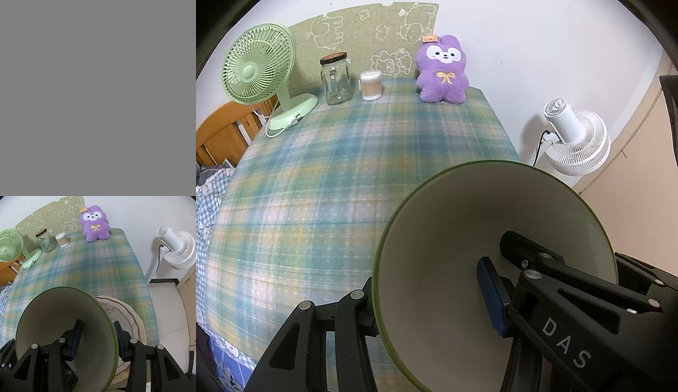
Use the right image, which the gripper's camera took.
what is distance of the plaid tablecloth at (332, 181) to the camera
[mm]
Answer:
261
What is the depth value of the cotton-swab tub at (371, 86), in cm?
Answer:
35.7
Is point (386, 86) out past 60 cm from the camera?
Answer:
Nope
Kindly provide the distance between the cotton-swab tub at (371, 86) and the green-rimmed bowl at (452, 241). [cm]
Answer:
44.1
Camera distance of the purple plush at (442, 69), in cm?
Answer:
35.2
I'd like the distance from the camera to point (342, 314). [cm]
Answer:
6.1
